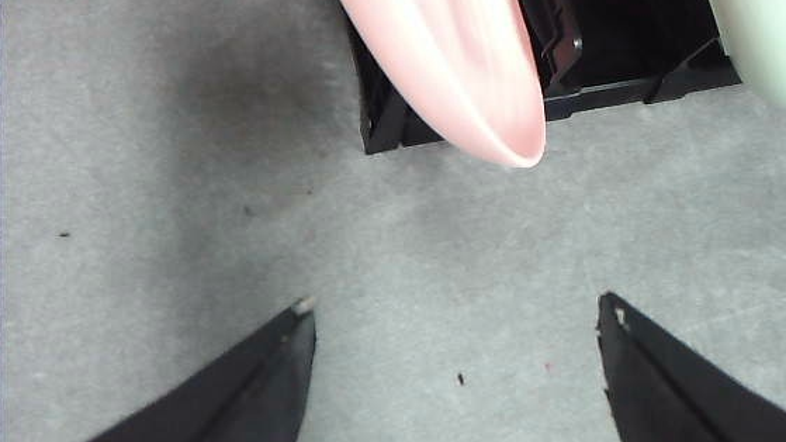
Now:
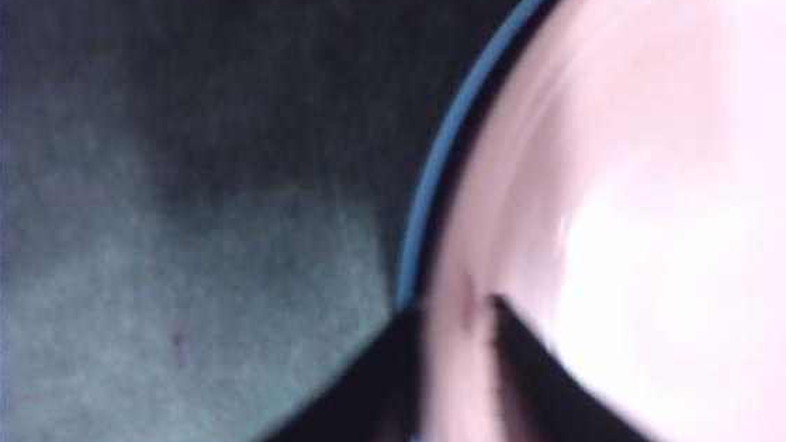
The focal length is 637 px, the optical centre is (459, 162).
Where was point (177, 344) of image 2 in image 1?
[548, 366]
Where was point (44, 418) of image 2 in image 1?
[500, 404]
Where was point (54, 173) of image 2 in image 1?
[495, 289]
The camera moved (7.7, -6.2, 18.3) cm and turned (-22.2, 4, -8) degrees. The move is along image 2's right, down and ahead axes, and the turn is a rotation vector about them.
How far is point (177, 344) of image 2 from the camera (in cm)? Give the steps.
Match in image 1: (548, 366)
Lens distortion: small
With the camera's turn undone = (548, 366) rotated by (22.2, -4, 8) degrees = (489, 119)
Shift in x = 489 - 177 = 312 px
Pixels from centre = 489 - 459 = 30 px
Depth = (focal length * move right - pixels from centre * move ahead) / shift = (637 * 7.7 - 30 * 18.3) / 312 = (4904.9 - 549) / 312 = 4355.9 / 312 = 14.0 cm
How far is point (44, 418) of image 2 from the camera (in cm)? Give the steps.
Match in image 1: (500, 404)
Lens distortion: small
With the camera's turn undone = (500, 404) rotated by (22.2, -4, 8) degrees = (439, 147)
Shift in x = 439 - 44 = 395 px
Pixels from centre = 439 - 459 = -20 px
Depth = (focal length * move right - pixels from centre * move ahead) / shift = (637 * 7.7 - (-20) * 18.3) / 395 = (4904.9 - (-366)) / 395 = 5270.9 / 395 = 13.3 cm
